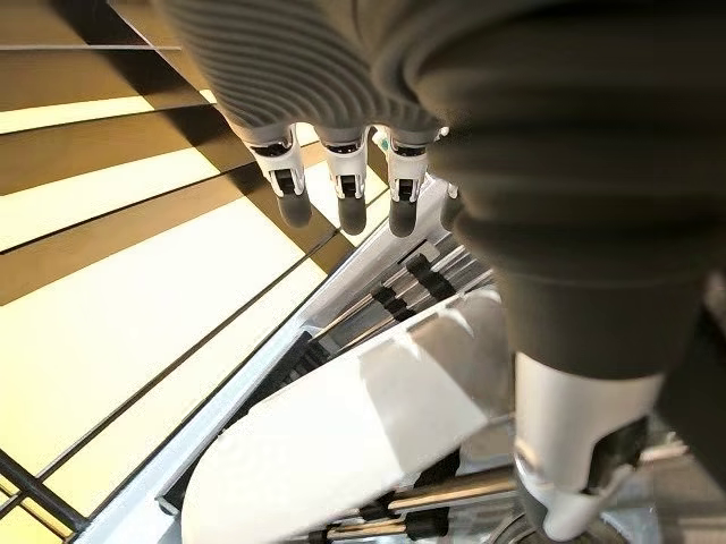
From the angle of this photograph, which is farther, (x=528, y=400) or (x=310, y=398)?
(x=310, y=398)

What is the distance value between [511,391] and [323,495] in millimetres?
70

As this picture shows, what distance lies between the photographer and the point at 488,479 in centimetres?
12.7

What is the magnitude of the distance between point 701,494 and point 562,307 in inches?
8.09

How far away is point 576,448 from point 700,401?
25 mm

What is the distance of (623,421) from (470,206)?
47mm

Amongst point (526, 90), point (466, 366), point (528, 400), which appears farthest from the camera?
point (466, 366)

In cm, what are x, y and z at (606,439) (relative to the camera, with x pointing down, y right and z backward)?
(2.7, 4.4, -6.7)

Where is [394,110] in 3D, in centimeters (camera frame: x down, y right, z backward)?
(-4.2, 0.5, -8.2)

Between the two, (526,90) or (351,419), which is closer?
(526,90)

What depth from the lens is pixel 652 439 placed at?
0.175 meters

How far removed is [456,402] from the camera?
10.8 cm

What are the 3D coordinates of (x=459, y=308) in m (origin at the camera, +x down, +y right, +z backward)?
(0.006, 0.031, -0.123)

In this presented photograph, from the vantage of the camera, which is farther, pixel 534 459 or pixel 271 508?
pixel 271 508

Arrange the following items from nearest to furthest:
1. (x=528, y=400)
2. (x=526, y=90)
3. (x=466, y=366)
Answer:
(x=526, y=90), (x=528, y=400), (x=466, y=366)

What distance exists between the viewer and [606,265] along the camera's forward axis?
1.99 inches

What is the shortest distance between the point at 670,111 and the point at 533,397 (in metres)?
0.050

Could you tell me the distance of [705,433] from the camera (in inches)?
2.81

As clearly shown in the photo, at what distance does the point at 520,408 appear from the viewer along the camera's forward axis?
7.5 centimetres

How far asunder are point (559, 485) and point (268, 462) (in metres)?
0.096

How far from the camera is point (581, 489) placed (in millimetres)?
75

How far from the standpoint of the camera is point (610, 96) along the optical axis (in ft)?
0.144

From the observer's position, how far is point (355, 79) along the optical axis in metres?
0.073
